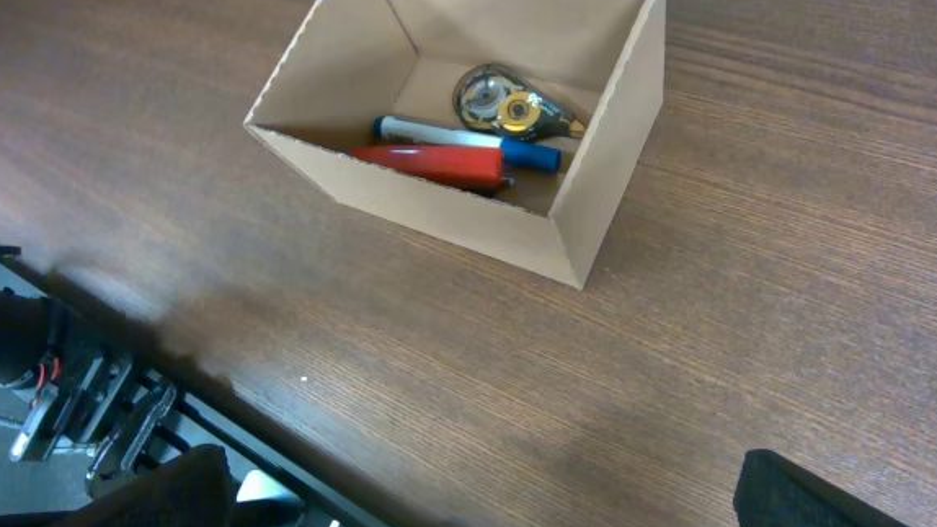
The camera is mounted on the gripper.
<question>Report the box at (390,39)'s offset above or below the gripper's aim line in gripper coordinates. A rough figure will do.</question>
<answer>7 cm up.</answer>
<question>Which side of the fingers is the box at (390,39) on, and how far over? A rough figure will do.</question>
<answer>7 cm to the left.</answer>
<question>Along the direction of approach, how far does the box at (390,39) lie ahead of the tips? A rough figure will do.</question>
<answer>33 cm.</answer>
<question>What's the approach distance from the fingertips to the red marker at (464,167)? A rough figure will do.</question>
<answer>25 cm.</answer>
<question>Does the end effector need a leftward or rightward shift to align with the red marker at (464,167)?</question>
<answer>Left.</answer>
